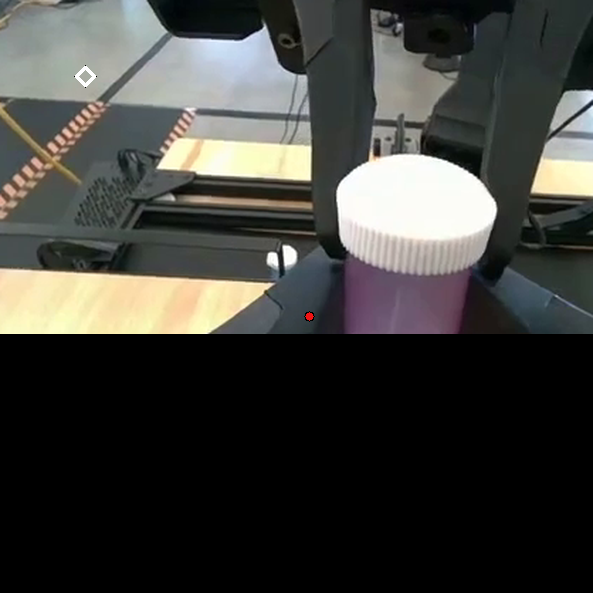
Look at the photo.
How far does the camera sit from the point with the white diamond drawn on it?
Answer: 287.5 cm.
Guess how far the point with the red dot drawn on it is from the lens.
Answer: 6.8 cm.
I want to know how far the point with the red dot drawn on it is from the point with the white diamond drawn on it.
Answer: 311.3 cm.
